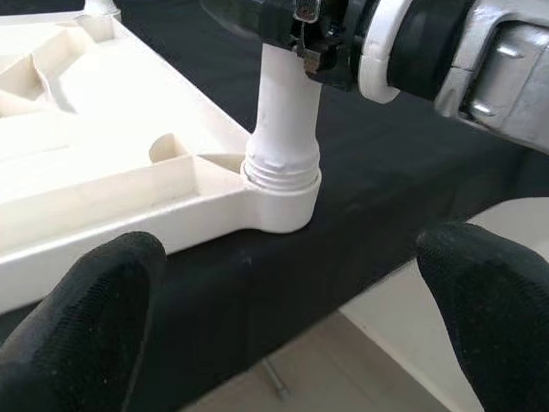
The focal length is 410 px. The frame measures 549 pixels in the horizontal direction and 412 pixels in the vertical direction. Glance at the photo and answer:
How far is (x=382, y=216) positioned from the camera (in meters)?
0.339

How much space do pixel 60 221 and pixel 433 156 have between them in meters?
0.326

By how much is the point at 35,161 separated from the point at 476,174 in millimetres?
405

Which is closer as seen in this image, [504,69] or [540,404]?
[540,404]

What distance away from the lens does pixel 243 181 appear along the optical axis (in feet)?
0.862

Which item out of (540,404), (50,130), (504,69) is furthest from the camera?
(50,130)

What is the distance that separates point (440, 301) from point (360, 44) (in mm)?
127

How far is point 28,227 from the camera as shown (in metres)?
0.231

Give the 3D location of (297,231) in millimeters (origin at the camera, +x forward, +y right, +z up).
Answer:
(295, 17, -18)

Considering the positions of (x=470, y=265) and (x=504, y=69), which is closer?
(x=470, y=265)

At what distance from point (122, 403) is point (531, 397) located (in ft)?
0.229

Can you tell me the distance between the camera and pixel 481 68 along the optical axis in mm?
162

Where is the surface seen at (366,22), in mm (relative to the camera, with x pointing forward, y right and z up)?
(178, 41, 81)

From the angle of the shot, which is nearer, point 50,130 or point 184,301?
point 184,301

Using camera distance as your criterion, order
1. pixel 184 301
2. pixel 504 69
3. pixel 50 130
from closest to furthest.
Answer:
pixel 504 69 < pixel 184 301 < pixel 50 130

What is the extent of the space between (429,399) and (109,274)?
3.171 feet

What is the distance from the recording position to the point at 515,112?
0.528 ft

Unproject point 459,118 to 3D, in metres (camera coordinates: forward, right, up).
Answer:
(0.177, 0.080, 0.038)

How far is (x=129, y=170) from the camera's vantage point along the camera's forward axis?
25.6cm

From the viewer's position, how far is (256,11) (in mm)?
190

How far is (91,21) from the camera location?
0.530 m

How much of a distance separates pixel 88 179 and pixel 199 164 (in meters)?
0.072

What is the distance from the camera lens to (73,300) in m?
0.068
